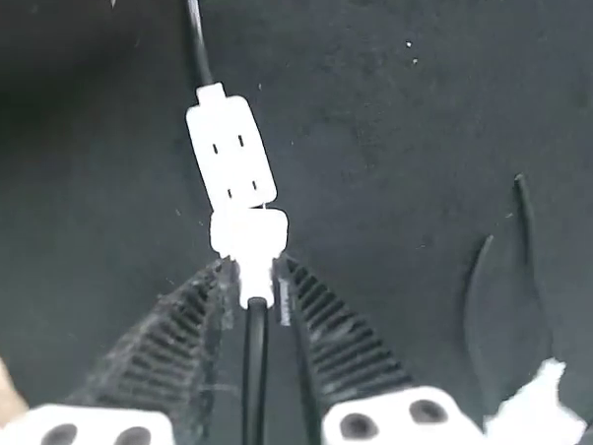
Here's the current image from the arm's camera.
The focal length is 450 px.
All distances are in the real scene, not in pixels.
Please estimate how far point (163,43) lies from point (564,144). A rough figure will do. 9 inches
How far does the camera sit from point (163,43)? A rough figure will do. 8 inches
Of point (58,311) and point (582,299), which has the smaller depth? point (58,311)
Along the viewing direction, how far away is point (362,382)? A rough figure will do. 3 inches
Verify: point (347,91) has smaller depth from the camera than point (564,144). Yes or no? yes
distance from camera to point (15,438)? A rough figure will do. 3 inches
